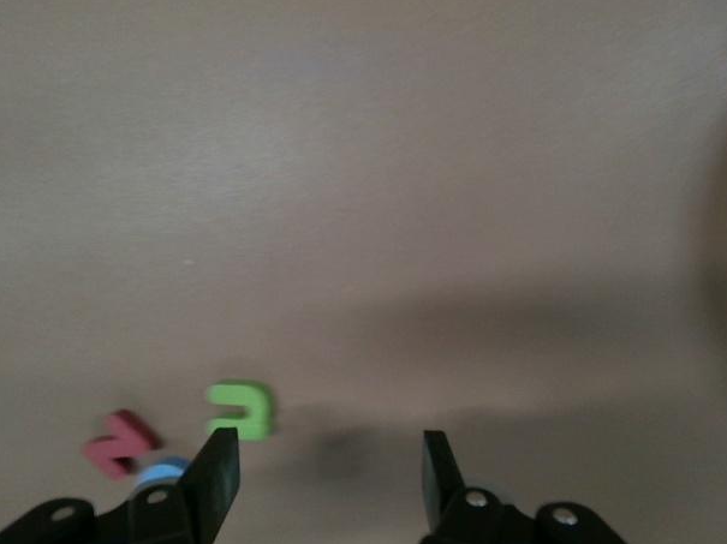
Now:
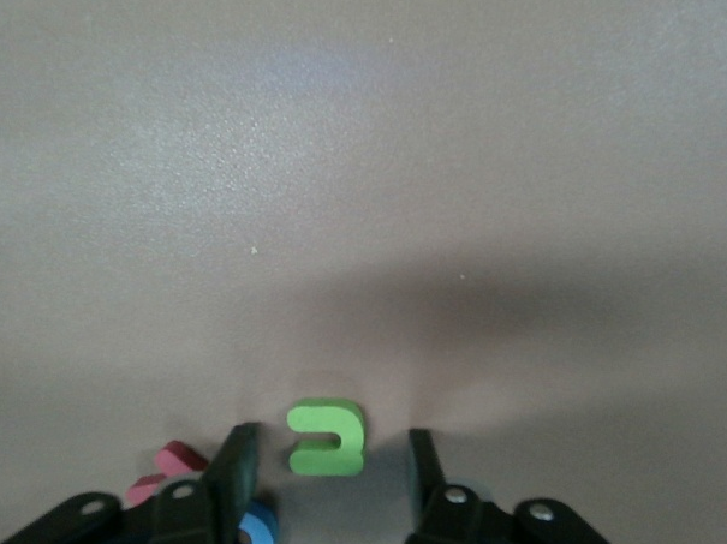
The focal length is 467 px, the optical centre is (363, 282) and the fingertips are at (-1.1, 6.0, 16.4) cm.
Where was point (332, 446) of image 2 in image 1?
[243, 417]
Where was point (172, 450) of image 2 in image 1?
[118, 415]
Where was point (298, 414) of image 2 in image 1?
[215, 391]
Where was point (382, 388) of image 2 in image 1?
[290, 372]
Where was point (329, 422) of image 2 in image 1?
[241, 397]
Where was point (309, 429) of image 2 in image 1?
[223, 402]
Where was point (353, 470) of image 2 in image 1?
[260, 436]
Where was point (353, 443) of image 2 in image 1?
[261, 415]
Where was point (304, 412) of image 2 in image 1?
[220, 389]
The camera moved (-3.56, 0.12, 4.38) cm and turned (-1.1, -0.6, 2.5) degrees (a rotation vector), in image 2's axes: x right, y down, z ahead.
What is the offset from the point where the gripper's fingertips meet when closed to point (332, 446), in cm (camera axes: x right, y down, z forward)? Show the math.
Same point in image 1: (243, 417)
Lens distortion: small
Corrected for the turn = (243, 417) rotated by (1.1, 0.6, -2.5) degrees = (255, 412)
Parallax in x = 255 - 332 = -77 px
Pixels from centre = 255 - 363 = -108 px
Depth = (focal length * move right - pixels from centre * move ahead) / parallax = (467 * (-3.56) - (-108) * 4.38) / (-77) = (-1662.52 - (-473.04)) / (-77) = -1189.48 / (-77) = 15.4 cm
Right of the camera = (x - centre x) * depth / focal length = (332 - 363) * 15.4 / 467 = -1.0 cm
Down from the camera = (y - centre y) * depth / focal length = (446 - 282) * 15.4 / 467 = 5.4 cm
From the fingertips = (right, down, depth) - fingertips = (-1.0, 5.4, 15.4) - (-1.1, 6.0, 16.4) = (0.1, -0.6, -1.0) cm
Between the fingers? yes
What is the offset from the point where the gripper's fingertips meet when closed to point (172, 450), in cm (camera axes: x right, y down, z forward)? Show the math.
Same point in image 1: (118, 415)
Lens distortion: small
Corrected for the turn = (118, 415) rotated by (1.1, 0.6, -2.5) degrees = (131, 415)
Parallax in x = 131 - 172 = -41 px
Pixels from centre = 131 - 363 = -232 px
Depth = (focal length * move right - pixels from centre * move ahead) / parallax = (467 * (-3.56) - (-232) * 4.38) / (-41) = (-1662.52 - (-1016.16)) / (-41) = -646.36 / (-41) = 15.8 cm
Right of the camera: about -6.6 cm
Down from the camera: about 5.8 cm
From the fingertips = (right, down, depth) - fingertips = (-6.6, 5.8, 15.8) - (-1.1, 6.0, 16.4) = (-5.5, -0.2, -0.6) cm
Between the fingers? no
